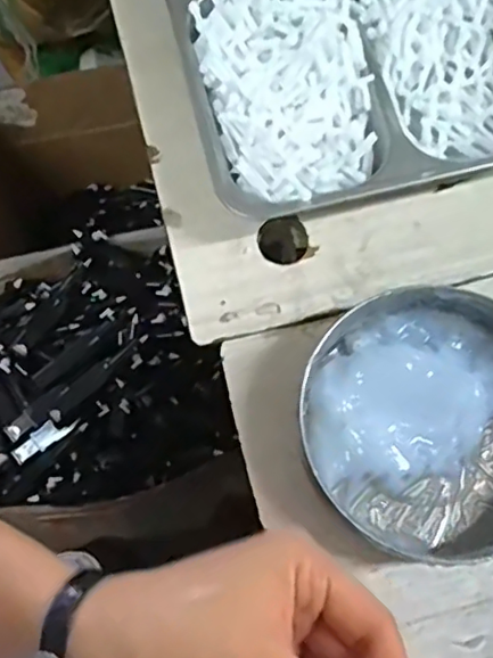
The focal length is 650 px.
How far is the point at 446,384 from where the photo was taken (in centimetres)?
35.3

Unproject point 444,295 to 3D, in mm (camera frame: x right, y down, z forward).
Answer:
(107, -17, 353)

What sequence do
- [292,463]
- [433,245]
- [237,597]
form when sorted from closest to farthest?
[237,597]
[292,463]
[433,245]

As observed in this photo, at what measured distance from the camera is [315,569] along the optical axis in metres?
0.24

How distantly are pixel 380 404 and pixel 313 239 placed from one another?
0.11 meters

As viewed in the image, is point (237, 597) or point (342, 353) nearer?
point (237, 597)

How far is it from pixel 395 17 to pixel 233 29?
100 millimetres

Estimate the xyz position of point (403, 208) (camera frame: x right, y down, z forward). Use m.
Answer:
(0.097, -0.074, 0.407)

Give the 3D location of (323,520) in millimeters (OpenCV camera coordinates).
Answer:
(42, 106, 353)

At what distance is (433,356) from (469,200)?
0.12 m

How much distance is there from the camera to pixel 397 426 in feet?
1.15

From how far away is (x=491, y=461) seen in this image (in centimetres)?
35.8

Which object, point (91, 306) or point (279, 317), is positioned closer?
point (279, 317)

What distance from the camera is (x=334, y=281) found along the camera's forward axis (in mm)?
393

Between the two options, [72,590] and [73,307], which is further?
[73,307]

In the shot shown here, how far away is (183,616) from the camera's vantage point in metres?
0.22

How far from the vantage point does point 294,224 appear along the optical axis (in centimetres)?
41.0

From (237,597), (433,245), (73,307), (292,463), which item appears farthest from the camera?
(73,307)

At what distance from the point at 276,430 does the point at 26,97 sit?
0.66m

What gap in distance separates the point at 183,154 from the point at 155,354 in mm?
325

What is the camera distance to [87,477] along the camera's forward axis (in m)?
0.67

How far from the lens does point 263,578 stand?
0.23 metres

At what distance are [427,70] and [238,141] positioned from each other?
0.14m
